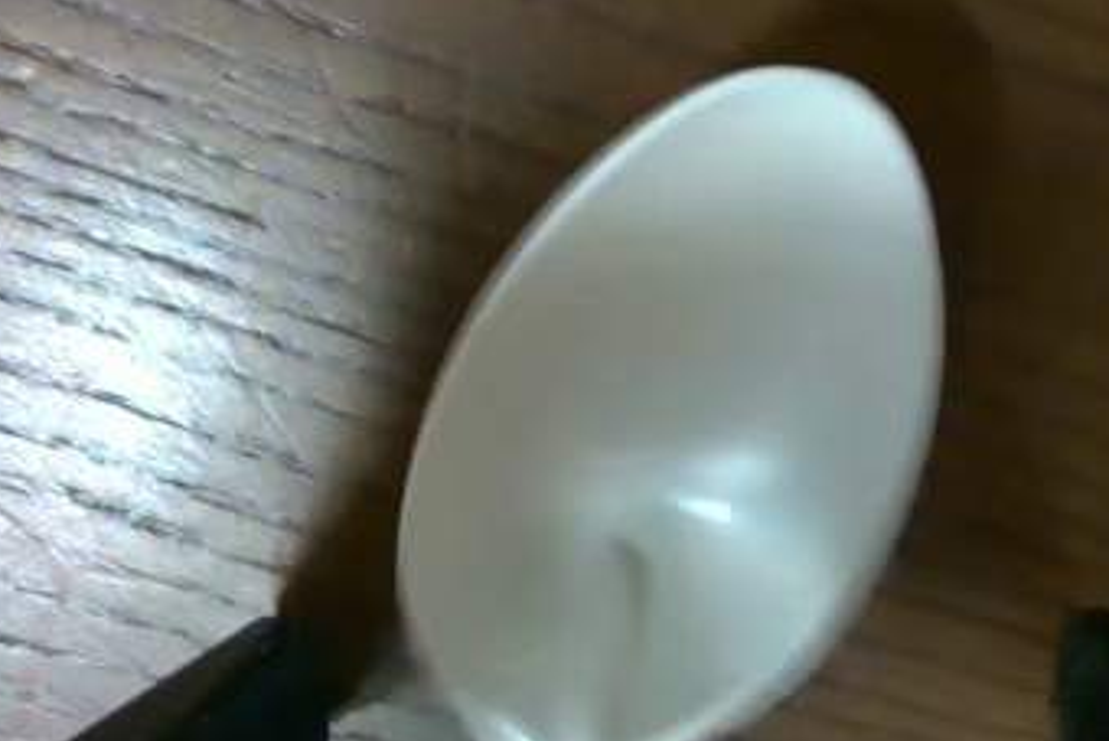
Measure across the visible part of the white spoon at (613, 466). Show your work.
Real size ≈ 4.1 cm
Edge pixels: (437, 378), (866, 593)
Size in pixels = √((866 − 437)² + (593 − 378)²) = 480 px
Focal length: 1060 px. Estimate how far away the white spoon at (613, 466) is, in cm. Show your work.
Distance from the camera = focal length × real size / size in pixels = 1060 × 4.1 / 480 = 9.1 cm
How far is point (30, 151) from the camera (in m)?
0.083
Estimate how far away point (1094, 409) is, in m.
0.091
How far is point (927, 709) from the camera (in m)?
0.101
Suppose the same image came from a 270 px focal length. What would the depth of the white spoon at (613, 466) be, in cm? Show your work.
Distance from the camera = focal length × real size / size in pixels = 270 × 4.1 / 480 = 2.3 cm
